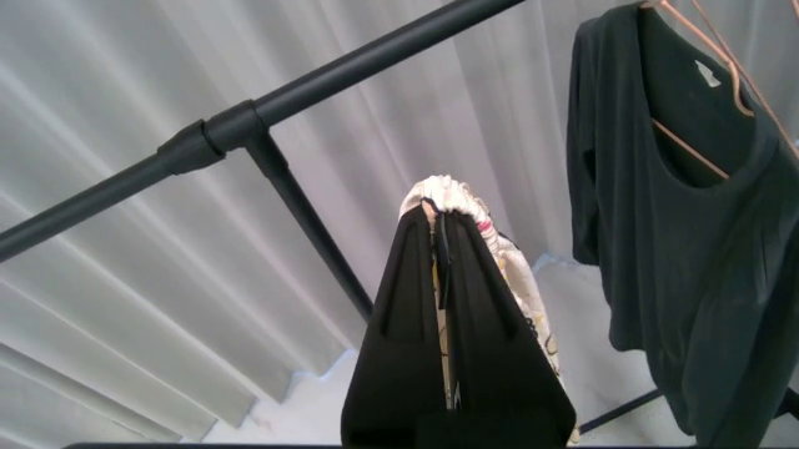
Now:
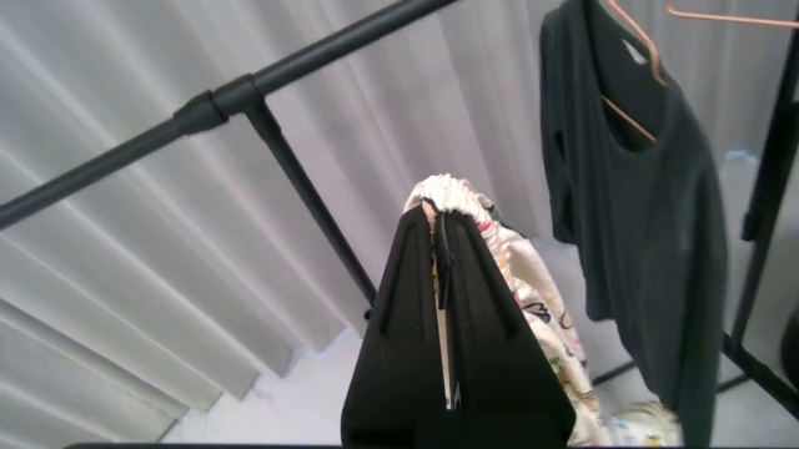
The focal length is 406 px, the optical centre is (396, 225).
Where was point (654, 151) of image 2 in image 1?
[727, 190]
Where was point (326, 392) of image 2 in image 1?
[328, 418]
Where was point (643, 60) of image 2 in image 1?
[718, 83]
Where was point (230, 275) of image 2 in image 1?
[226, 298]
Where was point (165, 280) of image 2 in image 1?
[156, 305]
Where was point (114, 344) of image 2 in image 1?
[101, 374]
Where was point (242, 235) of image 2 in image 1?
[239, 256]
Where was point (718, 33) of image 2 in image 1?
[736, 41]
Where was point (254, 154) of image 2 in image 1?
[251, 171]
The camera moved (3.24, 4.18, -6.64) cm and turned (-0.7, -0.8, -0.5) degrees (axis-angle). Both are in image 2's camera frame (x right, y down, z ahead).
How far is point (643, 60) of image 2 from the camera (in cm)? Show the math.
In image 1: (718, 83)
Lens distortion: small
With the camera's turn undone = (718, 83) rotated by (0.7, 0.8, 0.5) degrees = (730, 79)
Parallax in x = 730 - 643 = 87 px
Pixels from centre = 730 - 396 = 334 px
Depth = (focal length * move right - pixels from centre * move ahead) / parallax = (406 * 3.24 - 334 * (-6.64)) / 87 = (1315.44 - (-2217.76)) / 87 = 3533.2 / 87 = 40.6 cm
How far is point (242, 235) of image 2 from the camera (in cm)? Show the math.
In image 1: (239, 256)
Lens distortion: small
With the camera's turn undone = (239, 256) rotated by (0.7, 0.8, 0.5) degrees = (245, 250)
Parallax in y = 250 - 235 = 15 px
Pixels from centre = 250 - 225 = 25 px
Depth = (focal length * move down - pixels from centre * move ahead) / parallax = (406 * 4.18 - 25 * (-6.64)) / 15 = (1697.08 - (-166)) / 15 = 1863.08 / 15 = 124.2 cm
